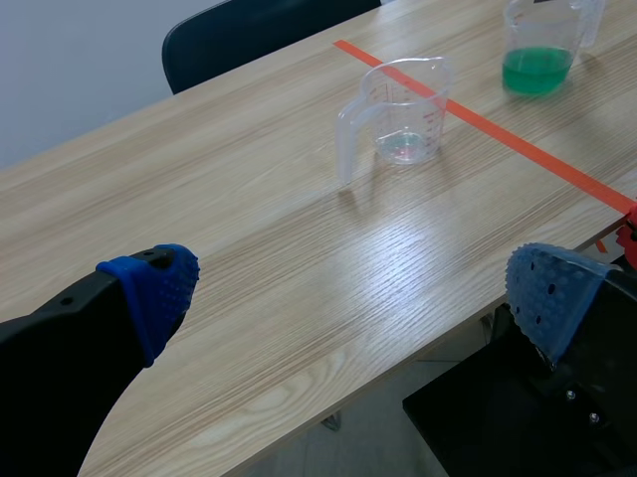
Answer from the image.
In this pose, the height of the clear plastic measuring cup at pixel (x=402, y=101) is 3 inches.
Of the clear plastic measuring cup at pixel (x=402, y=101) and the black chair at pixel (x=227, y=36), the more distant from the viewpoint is the black chair.
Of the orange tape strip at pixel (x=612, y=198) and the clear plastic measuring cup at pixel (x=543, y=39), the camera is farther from the clear plastic measuring cup.
